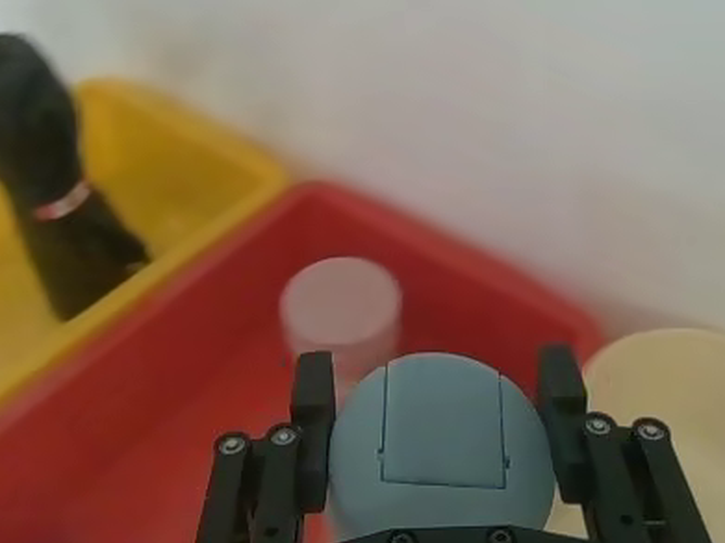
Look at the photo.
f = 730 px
In camera coordinates, the grey-blue lid at column 436, row 440 has a depth of 152 millimeters.
The z-distance from the camera to the spot at column 381, row 493 is 148 millimeters.
Between the spot at column 275, row 293 and the spot at column 399, row 49, the lens is nearest to the spot at column 399, row 49.
A straight line from the grey-blue lid at column 436, row 440 to the spot at column 288, row 84 would be 279 millimeters long.
